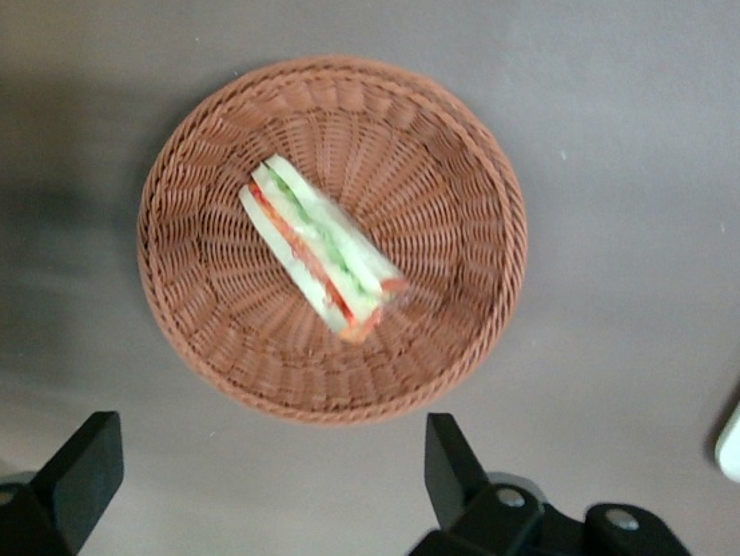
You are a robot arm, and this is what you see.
Input: down or up in the image to bring the gripper closer to the wicker basket seen at (373, 132)?
Output: Up
Input: In the picture, do the jaws of the gripper sit to the left or to the right of the plastic-wrapped sandwich?
Output: Left
Input: Would the wicker basket seen at (373, 132) be to the left of the fingers in this picture? Yes or no?
Output: No
Input: Considering only the vertical axis of the image, is the wicker basket seen at (373, 132) down or up from the plastic-wrapped sandwich?
Output: Up
